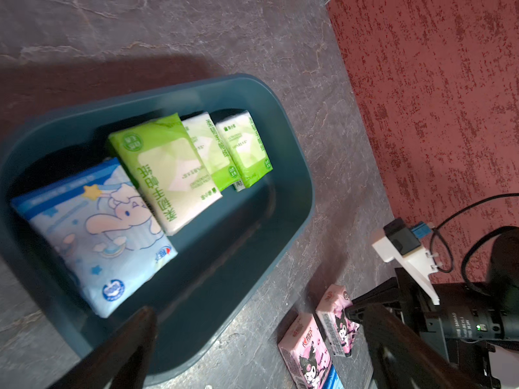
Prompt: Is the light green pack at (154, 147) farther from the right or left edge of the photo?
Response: right

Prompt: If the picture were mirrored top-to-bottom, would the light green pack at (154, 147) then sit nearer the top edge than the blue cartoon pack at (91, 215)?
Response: no

